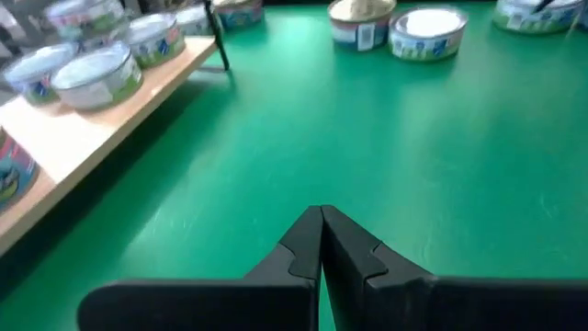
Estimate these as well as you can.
As seen in the photo, which lies farther from the camera: the can near column 98, row 79 or the tuna tin near column 427, row 28?
the tuna tin
How wide should I open the fingers to get around the can near column 98, row 79?
79 mm
